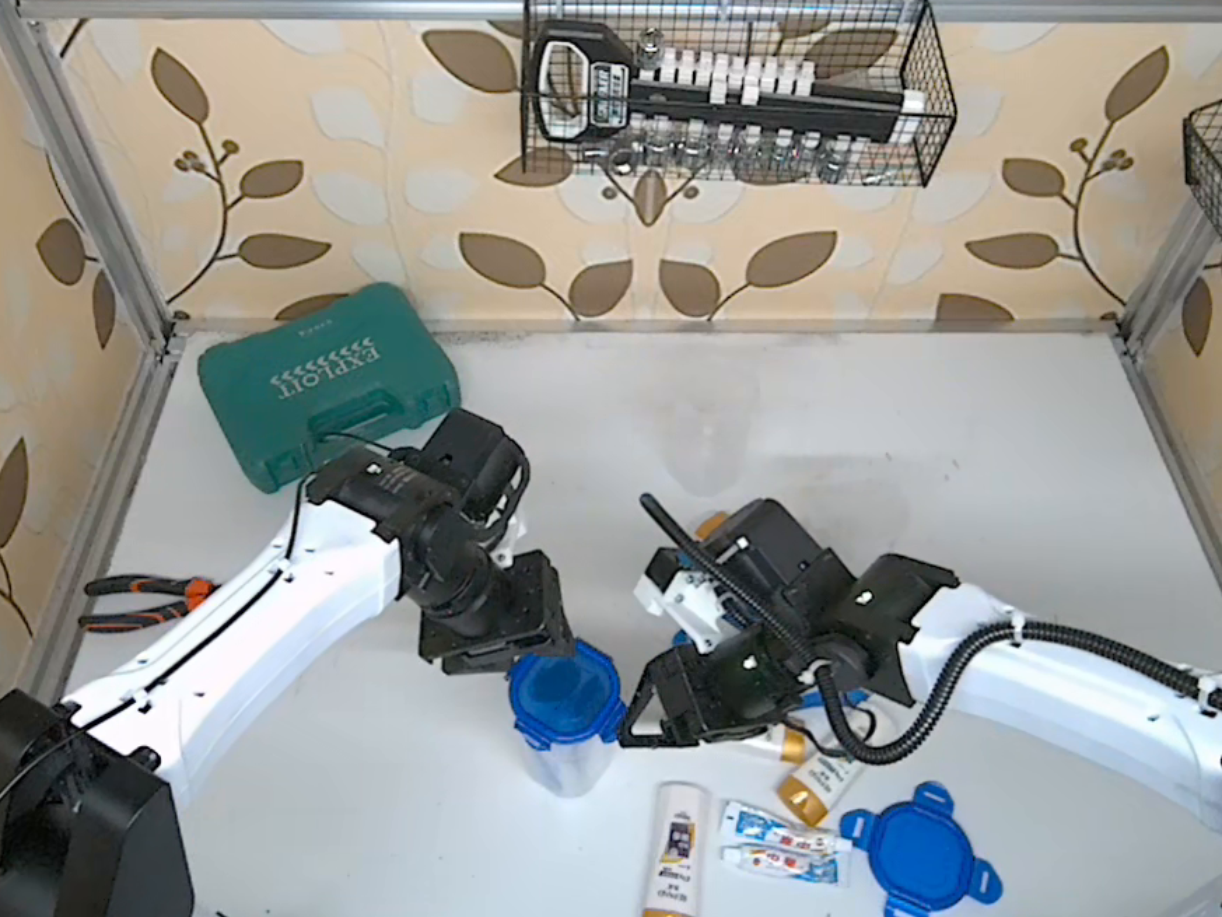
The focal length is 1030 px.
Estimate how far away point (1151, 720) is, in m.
0.491
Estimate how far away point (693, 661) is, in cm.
73.8
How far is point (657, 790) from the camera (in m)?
0.892
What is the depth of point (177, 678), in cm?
47.6
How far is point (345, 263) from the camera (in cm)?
121.0
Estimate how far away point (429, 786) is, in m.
1.042
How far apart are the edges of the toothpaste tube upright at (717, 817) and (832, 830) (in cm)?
9.7
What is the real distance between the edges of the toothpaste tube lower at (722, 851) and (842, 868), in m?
0.098
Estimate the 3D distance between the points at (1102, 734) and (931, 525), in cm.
56.7
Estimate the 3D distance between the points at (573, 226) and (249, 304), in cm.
41.3
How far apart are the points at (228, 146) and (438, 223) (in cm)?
23.5
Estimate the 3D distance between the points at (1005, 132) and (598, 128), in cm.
45.4
